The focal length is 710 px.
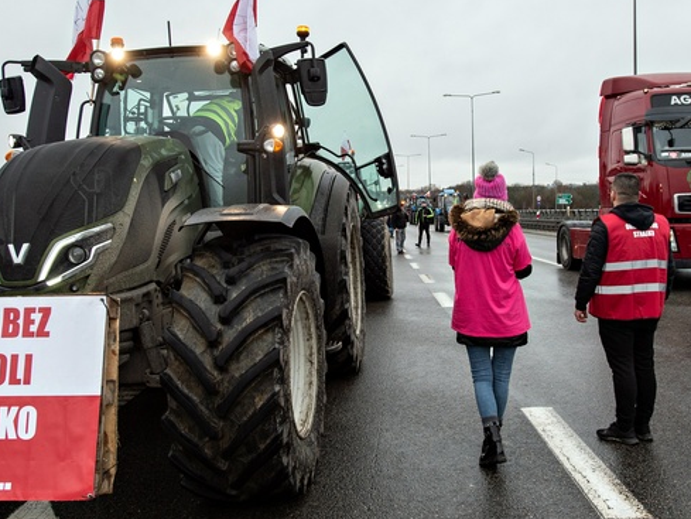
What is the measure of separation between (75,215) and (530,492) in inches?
106

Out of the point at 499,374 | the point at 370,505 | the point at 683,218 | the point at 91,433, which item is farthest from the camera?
the point at 683,218

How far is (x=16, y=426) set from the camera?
295 centimetres

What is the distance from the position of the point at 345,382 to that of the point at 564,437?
7.13 ft

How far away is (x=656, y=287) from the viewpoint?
466cm

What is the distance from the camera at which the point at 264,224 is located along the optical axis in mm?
3705

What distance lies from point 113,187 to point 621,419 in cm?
339

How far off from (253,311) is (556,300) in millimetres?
9151

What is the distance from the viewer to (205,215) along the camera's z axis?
12.0 ft

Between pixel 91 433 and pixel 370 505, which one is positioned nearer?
pixel 91 433

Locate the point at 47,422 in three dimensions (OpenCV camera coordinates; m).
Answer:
(-1.24, 0.68, 2.95)

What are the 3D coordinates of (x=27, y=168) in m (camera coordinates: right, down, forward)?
(-1.58, -0.45, 3.52)

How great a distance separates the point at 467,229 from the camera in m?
4.36

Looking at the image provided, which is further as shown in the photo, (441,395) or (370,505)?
(441,395)

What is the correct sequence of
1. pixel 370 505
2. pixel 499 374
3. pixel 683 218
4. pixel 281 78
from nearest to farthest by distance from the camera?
pixel 370 505
pixel 499 374
pixel 281 78
pixel 683 218

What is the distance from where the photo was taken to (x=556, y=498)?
12.0 ft

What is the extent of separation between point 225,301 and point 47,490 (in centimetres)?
106

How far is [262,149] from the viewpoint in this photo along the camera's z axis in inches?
172

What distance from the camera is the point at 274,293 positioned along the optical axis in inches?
131

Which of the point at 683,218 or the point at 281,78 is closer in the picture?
the point at 281,78

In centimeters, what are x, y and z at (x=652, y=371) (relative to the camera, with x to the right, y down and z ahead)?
(200, 73, 467)

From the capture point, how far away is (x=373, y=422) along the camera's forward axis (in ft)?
16.6

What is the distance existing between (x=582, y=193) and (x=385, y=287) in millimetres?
67256
